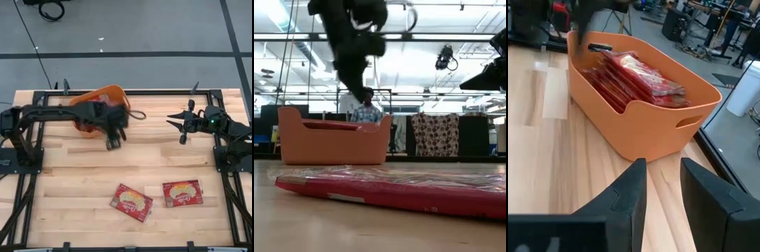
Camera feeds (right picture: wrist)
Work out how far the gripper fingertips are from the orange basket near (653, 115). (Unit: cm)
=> 19.6
